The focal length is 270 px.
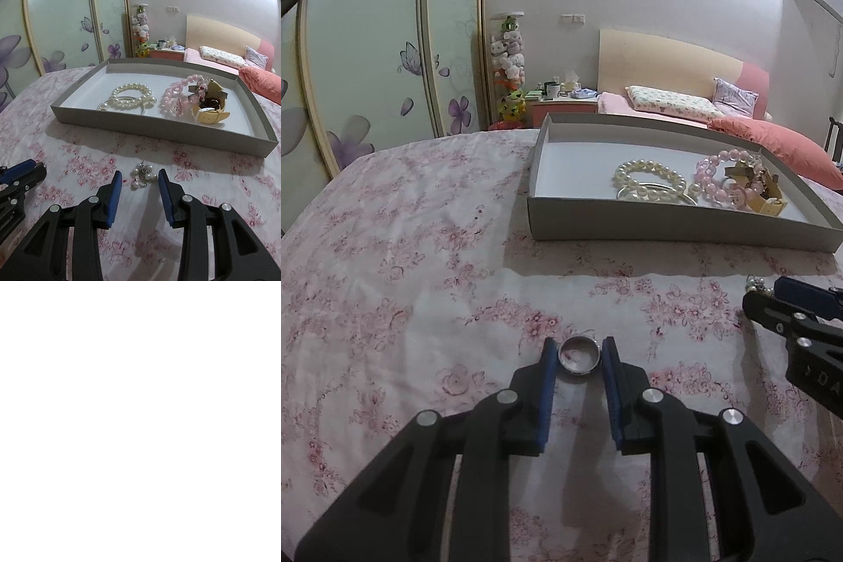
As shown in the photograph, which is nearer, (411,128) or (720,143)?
(720,143)

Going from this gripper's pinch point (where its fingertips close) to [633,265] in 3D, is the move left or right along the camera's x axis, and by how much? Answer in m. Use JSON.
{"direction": "right", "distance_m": 0.036}

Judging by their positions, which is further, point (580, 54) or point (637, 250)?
point (580, 54)

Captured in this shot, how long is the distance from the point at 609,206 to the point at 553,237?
0.141 feet

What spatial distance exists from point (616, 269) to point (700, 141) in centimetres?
26.7

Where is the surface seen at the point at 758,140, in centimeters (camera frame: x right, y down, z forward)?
(80.6, -59.4, 76.6)

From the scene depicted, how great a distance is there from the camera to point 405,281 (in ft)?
0.52

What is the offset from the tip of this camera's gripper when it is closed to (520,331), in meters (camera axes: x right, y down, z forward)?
(-0.030, -0.009, 0.006)

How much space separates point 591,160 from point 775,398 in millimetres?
263

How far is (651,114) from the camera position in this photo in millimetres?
1359

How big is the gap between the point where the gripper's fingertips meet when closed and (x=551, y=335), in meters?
0.02

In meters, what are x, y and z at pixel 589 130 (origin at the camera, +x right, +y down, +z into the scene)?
(0.032, -0.186, 0.290)

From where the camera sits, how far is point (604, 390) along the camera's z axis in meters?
0.12

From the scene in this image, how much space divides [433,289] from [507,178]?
13.6cm

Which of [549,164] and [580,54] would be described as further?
[580,54]

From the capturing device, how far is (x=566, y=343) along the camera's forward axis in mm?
128

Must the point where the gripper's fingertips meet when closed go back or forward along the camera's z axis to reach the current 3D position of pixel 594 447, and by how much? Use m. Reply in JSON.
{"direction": "back", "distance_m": 0.032}

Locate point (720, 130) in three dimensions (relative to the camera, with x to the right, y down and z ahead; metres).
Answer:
(0.852, -0.837, 1.090)

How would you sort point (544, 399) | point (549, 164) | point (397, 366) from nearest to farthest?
point (544, 399) < point (397, 366) < point (549, 164)

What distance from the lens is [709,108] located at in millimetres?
1318

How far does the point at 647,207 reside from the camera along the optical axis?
15.2cm

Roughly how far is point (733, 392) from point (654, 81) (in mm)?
2160

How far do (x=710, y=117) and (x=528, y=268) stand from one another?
1836mm

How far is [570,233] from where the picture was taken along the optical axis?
17.3cm

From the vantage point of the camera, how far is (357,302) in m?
0.15

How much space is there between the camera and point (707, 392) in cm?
11.0

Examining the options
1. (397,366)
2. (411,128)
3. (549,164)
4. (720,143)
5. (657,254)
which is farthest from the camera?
(411,128)
